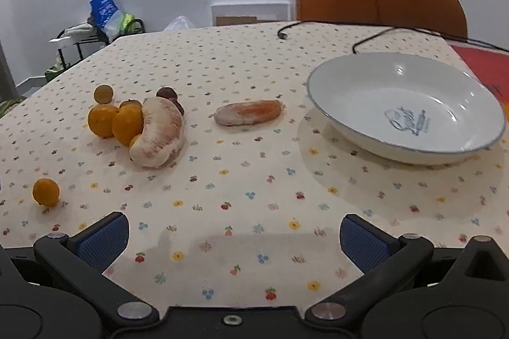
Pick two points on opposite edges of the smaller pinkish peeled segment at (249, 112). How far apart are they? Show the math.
Real size ≈ 7.2 cm
Edges: (213, 115), (282, 110)
Size in pixels = √((282 - 213)² + (115 - 110)²) = 69 px
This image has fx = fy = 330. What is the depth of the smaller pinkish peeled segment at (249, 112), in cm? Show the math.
Distance = focal length · real size / size in pixels = 330 · 7.2 / 69 = 34.4 cm
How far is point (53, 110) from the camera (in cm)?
42.6
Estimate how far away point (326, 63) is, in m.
0.355
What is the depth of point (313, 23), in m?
0.622
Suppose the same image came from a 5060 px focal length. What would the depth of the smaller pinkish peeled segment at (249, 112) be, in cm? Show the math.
Distance = focal length · real size / size in pixels = 5060 · 7.2 / 69 = 528.0 cm
